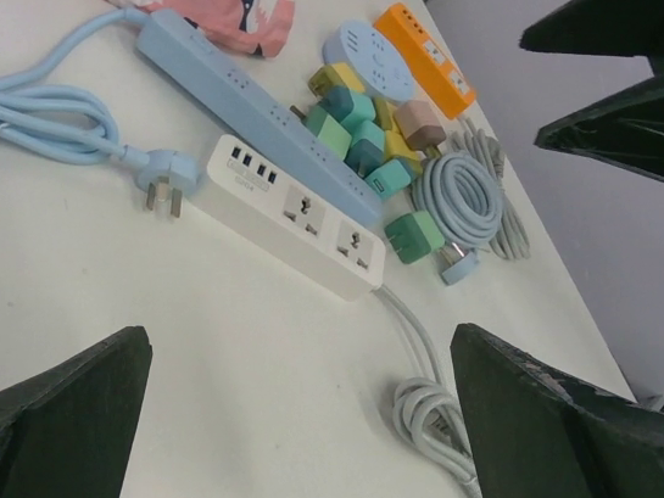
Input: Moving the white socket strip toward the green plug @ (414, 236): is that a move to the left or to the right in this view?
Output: right
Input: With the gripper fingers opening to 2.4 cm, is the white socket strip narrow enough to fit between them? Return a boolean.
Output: false
